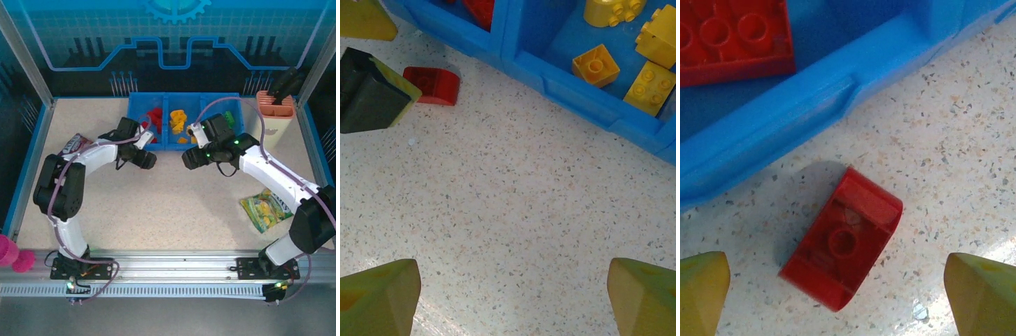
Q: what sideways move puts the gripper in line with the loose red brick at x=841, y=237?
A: right: 0.3 centimetres
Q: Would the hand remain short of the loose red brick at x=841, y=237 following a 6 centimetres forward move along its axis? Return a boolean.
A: false
